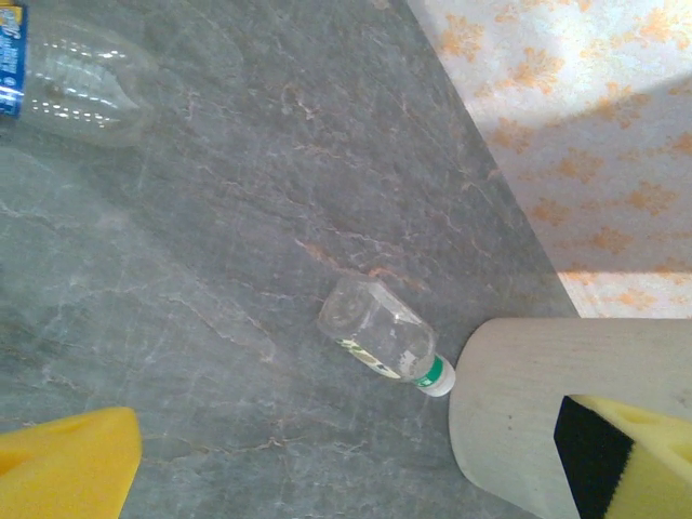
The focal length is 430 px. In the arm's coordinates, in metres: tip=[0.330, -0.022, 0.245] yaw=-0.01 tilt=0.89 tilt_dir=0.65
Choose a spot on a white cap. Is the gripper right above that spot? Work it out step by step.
White cap: pixel (443, 384)
Spot straight below the gripper: (91, 331)
Error right in the image ≈ 0.302 m
Error up in the image ≈ -0.077 m
Image right, in the arm's axes = (cos(yaw), sin(yaw)) = (cos(-0.01), sin(-0.01)) = (1.000, -0.010)
Image up, in the arm's axes = (-sin(yaw), cos(yaw)) = (0.010, 1.000)
Move = error right × image right + error up × image up = 0.302 × (1.000, -0.010) + (-0.077) × (0.010, 1.000) = (0.301, -0.080) m
Target = tip + move = (0.330, -0.022) + (0.301, -0.080) = (0.631, -0.102) m
Distance to move = √(0.301² + (-0.080)²) = 0.311 m
Lined up (within 0.02 m)? 0.311 ≥ 0.02, so no
